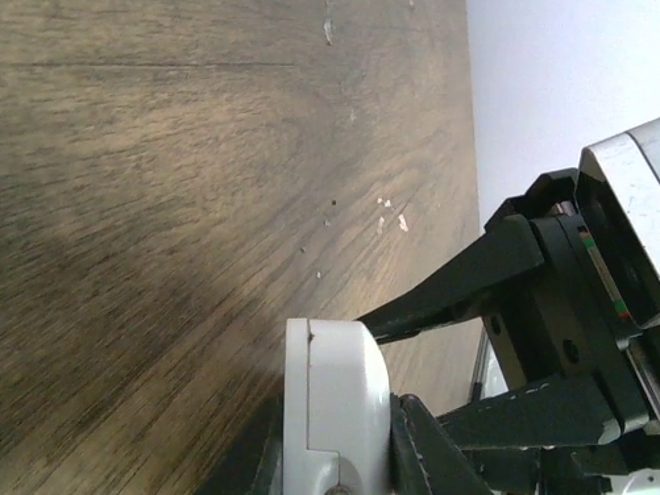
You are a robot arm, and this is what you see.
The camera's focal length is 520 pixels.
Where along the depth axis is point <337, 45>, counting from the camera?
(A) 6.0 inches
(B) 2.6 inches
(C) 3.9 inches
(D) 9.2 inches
(D)
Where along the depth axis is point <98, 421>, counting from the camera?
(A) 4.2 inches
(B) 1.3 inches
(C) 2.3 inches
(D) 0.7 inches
(A)
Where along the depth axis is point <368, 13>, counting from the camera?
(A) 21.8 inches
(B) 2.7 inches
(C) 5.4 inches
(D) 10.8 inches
(D)
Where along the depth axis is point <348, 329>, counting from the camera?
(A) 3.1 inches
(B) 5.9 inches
(A)
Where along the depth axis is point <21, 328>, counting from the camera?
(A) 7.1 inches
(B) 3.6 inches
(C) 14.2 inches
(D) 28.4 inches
(B)
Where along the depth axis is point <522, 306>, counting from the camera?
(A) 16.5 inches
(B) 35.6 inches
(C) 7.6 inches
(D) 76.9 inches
(C)
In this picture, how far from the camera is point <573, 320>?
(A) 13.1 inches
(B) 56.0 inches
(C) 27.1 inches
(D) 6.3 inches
(D)
